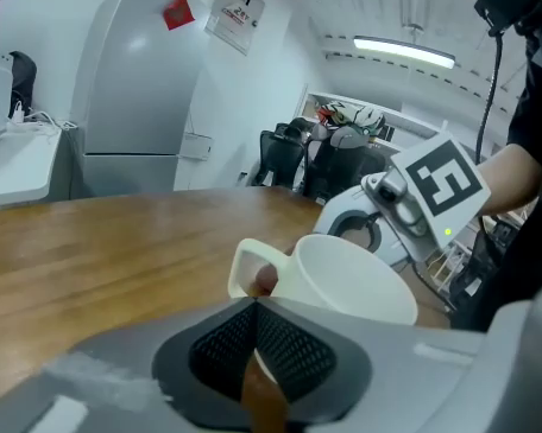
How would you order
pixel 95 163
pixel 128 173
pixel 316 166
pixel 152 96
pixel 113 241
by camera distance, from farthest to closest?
pixel 316 166 > pixel 128 173 > pixel 152 96 > pixel 95 163 > pixel 113 241

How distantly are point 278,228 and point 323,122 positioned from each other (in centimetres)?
79.0

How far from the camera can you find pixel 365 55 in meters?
2.200

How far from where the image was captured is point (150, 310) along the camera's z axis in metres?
0.120

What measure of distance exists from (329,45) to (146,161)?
3.349 metres

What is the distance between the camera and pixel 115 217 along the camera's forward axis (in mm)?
194

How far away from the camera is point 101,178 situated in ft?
1.929

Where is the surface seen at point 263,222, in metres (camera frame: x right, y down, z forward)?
(-0.015, 0.012, 0.356)

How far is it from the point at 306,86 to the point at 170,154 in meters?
2.520

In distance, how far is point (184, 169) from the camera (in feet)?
4.383

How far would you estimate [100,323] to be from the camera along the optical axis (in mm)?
88

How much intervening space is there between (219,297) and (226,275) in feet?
0.105

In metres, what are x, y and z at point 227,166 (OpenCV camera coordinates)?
(-0.439, -0.512, 1.757)

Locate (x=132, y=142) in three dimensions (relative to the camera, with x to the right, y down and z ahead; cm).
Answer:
(-63.1, -33.6, 64.3)

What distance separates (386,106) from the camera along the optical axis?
276.5 centimetres

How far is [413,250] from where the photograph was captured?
0.548 ft

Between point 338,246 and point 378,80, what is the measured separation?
3798mm

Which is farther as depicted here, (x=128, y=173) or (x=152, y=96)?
(x=128, y=173)

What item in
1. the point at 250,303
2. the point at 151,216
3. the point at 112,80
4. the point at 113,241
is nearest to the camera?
the point at 250,303

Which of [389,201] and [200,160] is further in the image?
[200,160]

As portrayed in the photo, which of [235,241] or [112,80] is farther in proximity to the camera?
[112,80]

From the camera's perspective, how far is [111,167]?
607 mm

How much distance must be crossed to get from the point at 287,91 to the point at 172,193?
2351 millimetres
